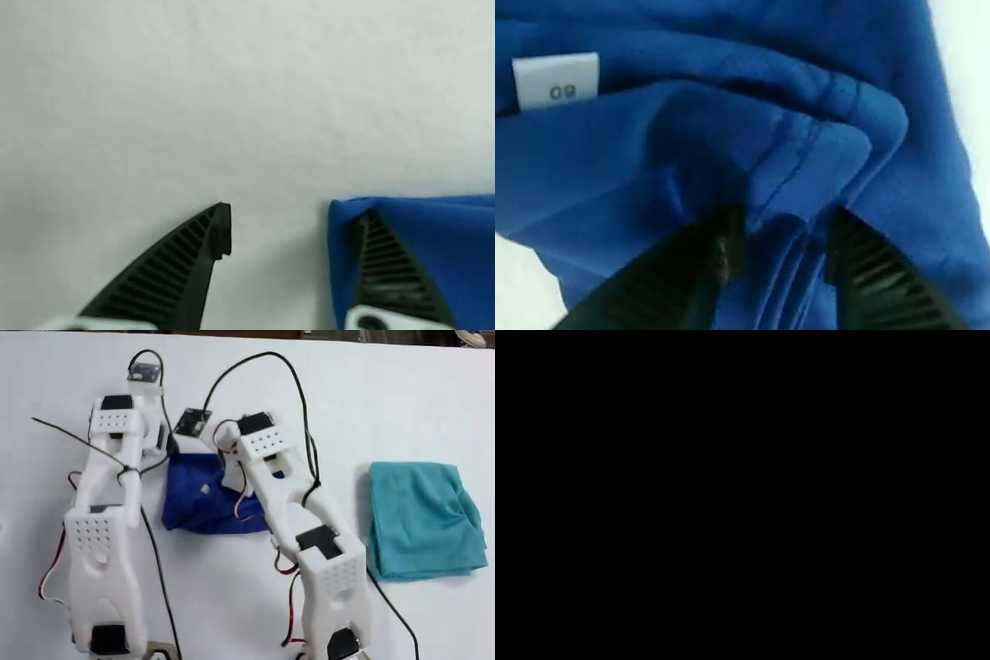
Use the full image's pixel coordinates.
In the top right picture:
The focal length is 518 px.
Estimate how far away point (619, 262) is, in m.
0.143
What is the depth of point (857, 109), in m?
0.134
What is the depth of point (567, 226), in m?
0.139
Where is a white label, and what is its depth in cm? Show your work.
Position in the image: (556, 81)
Opposite edges: (554, 56), (560, 102)
Size in the image = √((560 - 554)² + (102 - 56)²) = 46 px
Real size ≈ 1.2 cm
Distance = focal length × real size / size in the image = 518 × 1.2 / 46 = 13.5 cm
